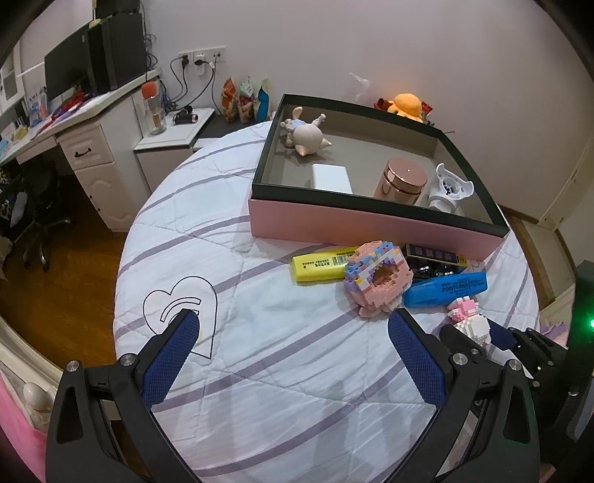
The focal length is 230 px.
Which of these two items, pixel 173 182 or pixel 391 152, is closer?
pixel 173 182

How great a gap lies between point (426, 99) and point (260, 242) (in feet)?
4.281

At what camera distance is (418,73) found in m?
0.795

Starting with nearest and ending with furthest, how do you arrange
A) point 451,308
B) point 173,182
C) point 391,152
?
point 451,308
point 173,182
point 391,152

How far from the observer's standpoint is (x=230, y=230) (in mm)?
209

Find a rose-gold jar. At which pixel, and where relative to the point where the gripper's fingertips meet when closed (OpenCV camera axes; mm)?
[399, 180], offset (104, -96, 66)

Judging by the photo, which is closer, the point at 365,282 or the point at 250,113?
the point at 365,282

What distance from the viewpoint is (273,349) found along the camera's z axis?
15.0 centimetres

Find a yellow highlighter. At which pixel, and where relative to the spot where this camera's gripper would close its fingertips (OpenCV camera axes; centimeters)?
(319, 264), offset (2.3, -1.9, 5.4)

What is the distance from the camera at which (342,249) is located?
0.197 m

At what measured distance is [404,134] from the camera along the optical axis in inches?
12.90

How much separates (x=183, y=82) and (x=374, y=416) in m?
1.373

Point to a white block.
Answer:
[332,178]

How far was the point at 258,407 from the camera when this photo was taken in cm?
12.4

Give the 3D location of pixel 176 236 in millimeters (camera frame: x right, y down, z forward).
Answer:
(-110, -8, 199)

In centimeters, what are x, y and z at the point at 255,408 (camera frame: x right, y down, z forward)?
(-2.4, 11.0, 12.4)

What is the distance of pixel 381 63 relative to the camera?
79.4 centimetres

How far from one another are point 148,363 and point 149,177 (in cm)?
115.9

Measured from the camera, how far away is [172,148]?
824 mm

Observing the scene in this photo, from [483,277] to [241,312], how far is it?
234 millimetres

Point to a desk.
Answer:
(89, 145)

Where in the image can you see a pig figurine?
(306, 136)
